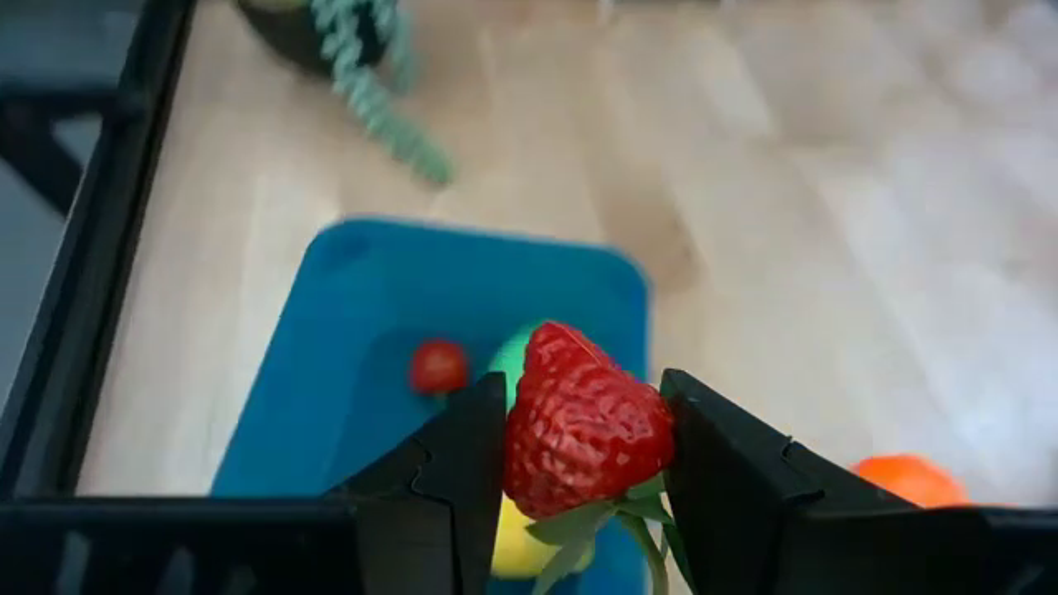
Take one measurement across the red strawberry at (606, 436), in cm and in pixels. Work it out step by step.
Real span ≈ 2.8 cm
Edge pixels: (511, 411), (673, 454)
Apparent span = sqrt((673 - 511)^2 + (454 - 411)^2) = 168 px
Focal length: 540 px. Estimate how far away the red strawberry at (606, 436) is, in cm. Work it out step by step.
Distance from the camera = focal length * real span / apparent span = 540 * 2.8 / 168 = 9.0 cm
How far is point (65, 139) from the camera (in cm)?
28.3
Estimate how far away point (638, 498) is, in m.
0.09
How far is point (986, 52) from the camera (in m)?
0.42
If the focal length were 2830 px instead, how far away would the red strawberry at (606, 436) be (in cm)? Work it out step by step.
Distance from the camera = focal length * real span / apparent span = 2830 * 2.8 / 168 = 47.2 cm
